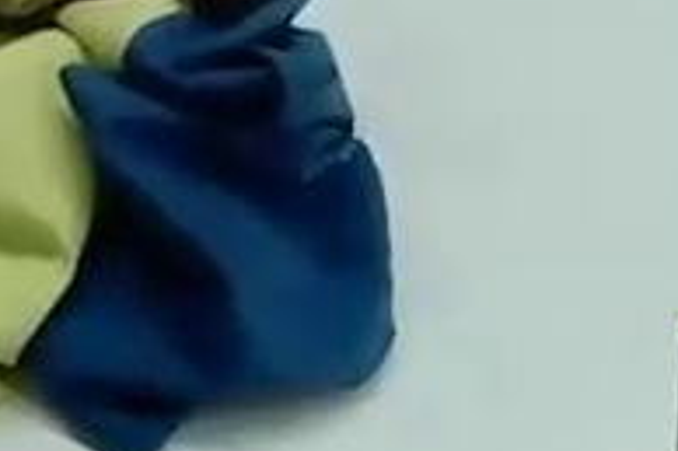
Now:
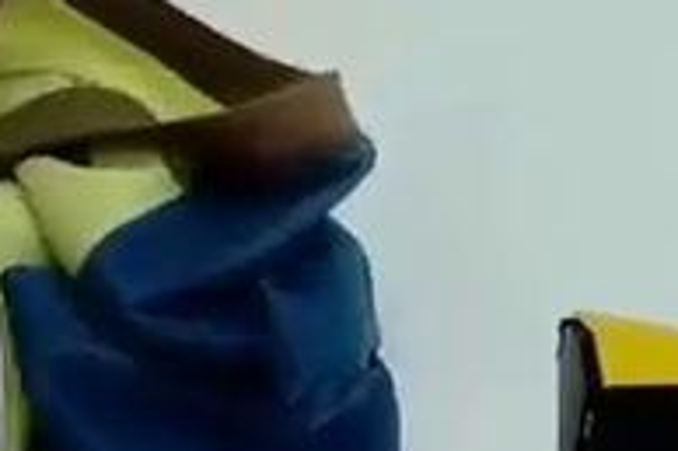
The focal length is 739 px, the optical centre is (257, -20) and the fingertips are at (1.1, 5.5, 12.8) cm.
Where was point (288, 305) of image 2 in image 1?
[281, 58]
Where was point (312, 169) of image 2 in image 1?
out of view
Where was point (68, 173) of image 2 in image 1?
[98, 4]
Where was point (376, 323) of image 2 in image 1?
[348, 101]
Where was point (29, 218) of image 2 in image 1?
[71, 40]
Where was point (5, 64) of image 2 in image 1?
out of view
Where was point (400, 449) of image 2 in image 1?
[387, 213]
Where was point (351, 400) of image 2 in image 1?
[338, 157]
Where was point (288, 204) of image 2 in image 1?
[265, 2]
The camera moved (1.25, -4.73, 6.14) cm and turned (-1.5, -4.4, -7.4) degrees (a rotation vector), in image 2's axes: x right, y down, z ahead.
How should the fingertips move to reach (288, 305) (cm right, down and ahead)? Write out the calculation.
In image 1: (281, 58)
Lens distortion: too large to triangulate
Estimated depth: about 13.4 cm
Right of the camera: about 0.6 cm
Down from the camera: about 6.3 cm
From the fingertips = (right, down, depth) - fingertips = (0.6, 6.3, 13.4) - (1.1, 5.5, 12.8) = (-0.5, 0.8, 0.6) cm
Between the fingers? maybe
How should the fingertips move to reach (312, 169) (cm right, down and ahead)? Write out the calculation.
In image 1: out of view, so can't triangulate
Estimated depth: about 16.7 cm
Right of the camera = (x - centre x) * depth / focal length = (312 - 257) * 16.7 / 739 = 1.2 cm
Down from the camera = (y - centre y) * depth / focal length = (169 - (-20)) * 16.7 / 739 = 4.3 cm
From the fingertips = (right, down, depth) - fingertips = (1.2, 4.3, 16.7) - (1.1, 5.5, 12.8) = (0.1, -1.2, 3.9) cm
Between the fingers? no
